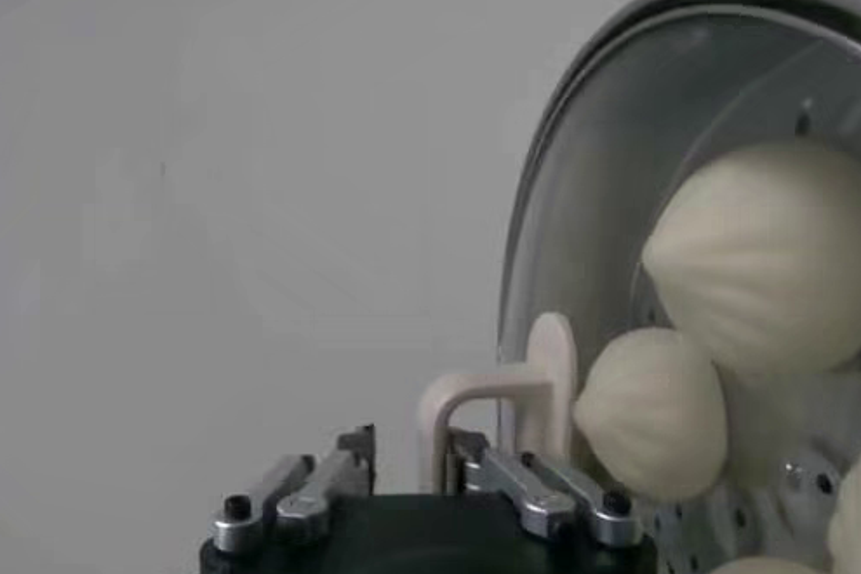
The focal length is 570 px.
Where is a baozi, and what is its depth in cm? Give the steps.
Position in the image: (769, 247)
Edges: (726, 155), (832, 366)
Apparent size = √((832 − 726)² + (366 − 155)²) = 236 px
Actual size ≈ 7.1 cm
Distance from the camera = focal length × actual size / apparent size = 570 × 7.1 / 236 = 17.1 cm
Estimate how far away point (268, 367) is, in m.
0.489
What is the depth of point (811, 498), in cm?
20.0
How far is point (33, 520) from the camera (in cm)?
50.1
